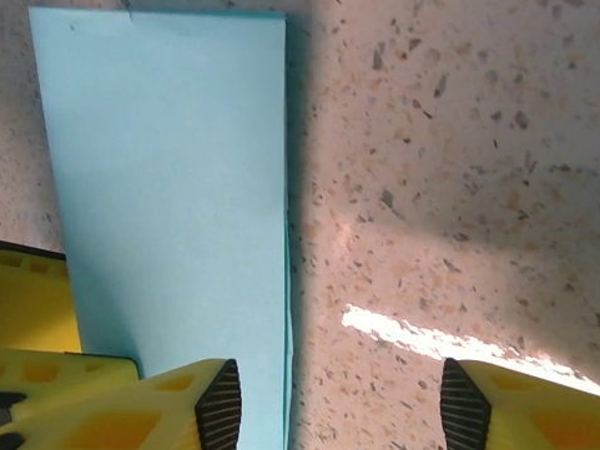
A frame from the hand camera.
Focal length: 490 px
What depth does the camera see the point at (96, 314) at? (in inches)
The camera is 7 in from the point at (96, 314).
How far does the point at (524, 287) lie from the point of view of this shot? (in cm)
Its depth is about 10 cm.
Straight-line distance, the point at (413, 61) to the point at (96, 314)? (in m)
Roughly 0.13 m.
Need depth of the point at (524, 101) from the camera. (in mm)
Around 88 mm.
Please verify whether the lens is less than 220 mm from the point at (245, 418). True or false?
True
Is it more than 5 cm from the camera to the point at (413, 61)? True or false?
True
